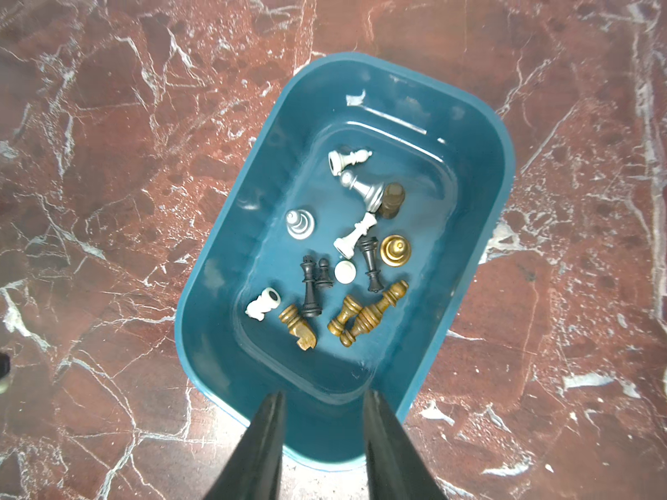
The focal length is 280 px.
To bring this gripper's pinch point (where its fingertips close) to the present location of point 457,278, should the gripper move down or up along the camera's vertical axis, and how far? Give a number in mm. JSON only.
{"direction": "up", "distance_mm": 33}

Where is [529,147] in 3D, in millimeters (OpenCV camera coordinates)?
(164, -80, 242)

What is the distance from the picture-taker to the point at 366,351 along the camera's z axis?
0.779ft

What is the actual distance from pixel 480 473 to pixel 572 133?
26.4 centimetres

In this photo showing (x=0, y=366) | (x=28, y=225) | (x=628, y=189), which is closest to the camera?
(x=0, y=366)

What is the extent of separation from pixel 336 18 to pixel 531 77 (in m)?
0.185

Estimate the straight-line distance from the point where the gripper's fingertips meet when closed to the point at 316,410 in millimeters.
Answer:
145

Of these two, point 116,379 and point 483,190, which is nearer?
point 483,190

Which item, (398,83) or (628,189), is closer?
(398,83)

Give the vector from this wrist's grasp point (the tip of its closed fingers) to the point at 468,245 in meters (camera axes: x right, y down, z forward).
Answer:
(0.091, -0.052, 0.091)

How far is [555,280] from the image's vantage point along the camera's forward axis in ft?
0.756

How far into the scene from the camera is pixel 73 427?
26.5 centimetres

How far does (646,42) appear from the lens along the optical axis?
239 mm

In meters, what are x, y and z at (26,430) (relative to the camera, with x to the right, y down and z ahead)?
(-0.309, 0.169, 0.270)

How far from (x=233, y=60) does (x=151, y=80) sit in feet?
0.310

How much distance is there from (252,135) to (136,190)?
0.133 metres

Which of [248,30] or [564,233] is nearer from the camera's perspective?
[564,233]

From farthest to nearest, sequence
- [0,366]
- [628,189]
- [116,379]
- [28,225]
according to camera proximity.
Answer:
[28,225] → [116,379] → [628,189] → [0,366]

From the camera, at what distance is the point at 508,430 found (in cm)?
22.5

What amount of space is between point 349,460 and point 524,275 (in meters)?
0.185

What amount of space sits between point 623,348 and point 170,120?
0.438 m

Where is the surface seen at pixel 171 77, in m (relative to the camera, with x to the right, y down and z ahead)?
(-0.173, -0.171, 0.289)

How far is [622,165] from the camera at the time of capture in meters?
0.233

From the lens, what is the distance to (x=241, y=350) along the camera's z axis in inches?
9.52

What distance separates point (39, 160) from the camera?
29.9 cm

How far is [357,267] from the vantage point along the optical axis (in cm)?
24.6

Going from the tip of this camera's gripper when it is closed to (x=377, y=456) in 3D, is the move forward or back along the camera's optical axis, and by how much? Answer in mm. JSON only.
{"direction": "back", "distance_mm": 20}
